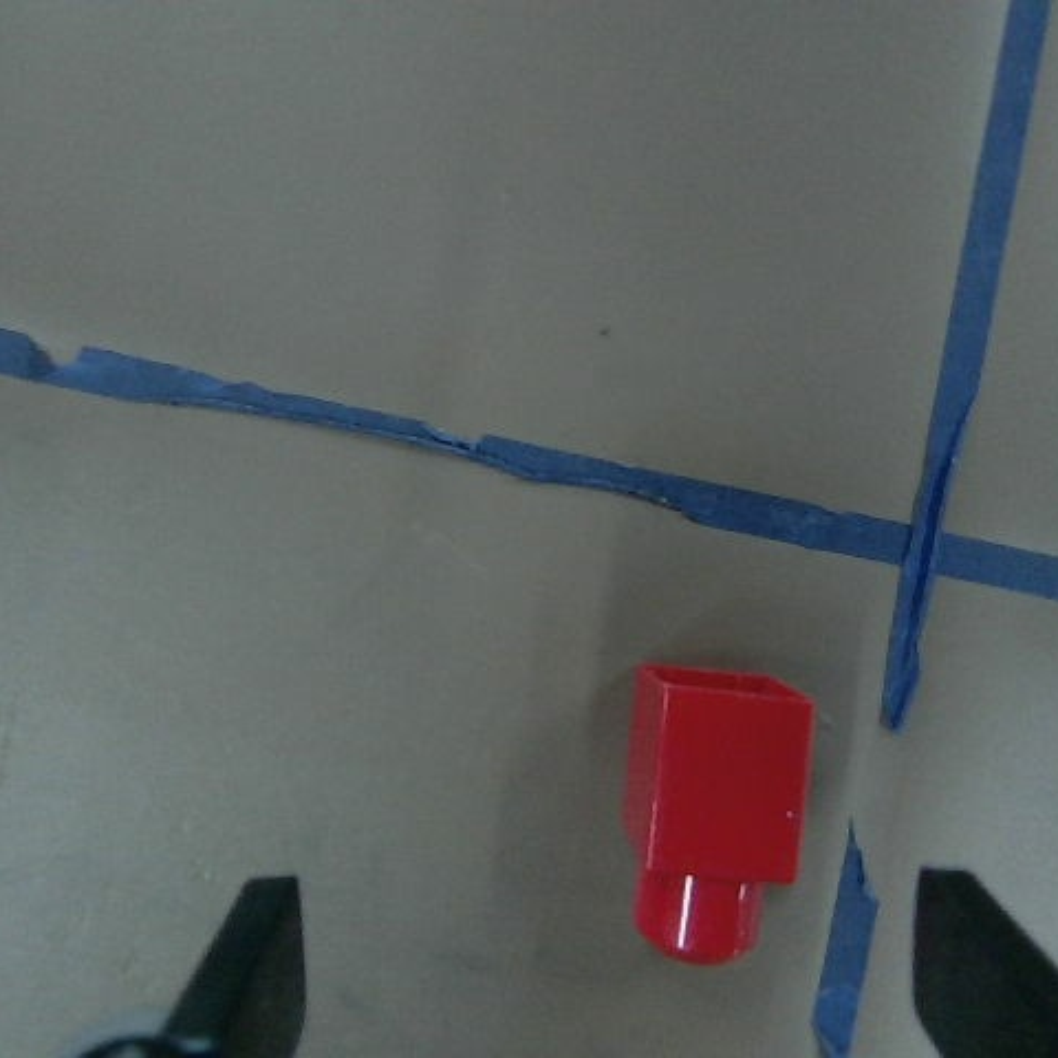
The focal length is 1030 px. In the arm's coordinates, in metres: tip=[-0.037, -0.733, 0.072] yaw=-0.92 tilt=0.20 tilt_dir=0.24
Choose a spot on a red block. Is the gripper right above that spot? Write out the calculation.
Red block: at (721, 739)
Going straight down, the gripper lands at: (555, 807)
Error right in the picture ≈ 0.030 m
Error up in the picture ≈ 0.018 m
Picture right, in the arm's axes = (cos(yaw), sin(yaw)) = (cos(-0.92), sin(-0.92)) = (0.606, -0.796)
Picture up, in the arm's axes = (-sin(yaw), cos(yaw)) = (0.796, 0.606)
Move = error right × picture right + error up × picture up = 0.030 × (0.606, -0.796) + 0.018 × (0.796, 0.606) = (0.033, -0.013) m
Goal = tip + move = (-0.037, -0.733) + (0.033, -0.013) = (-0.004, -0.746) m
Length of the move = √(0.033² + (-0.013)²) = 0.035 m
Lined up (within 0.02 m)? 0.035 ≥ 0.02, so no
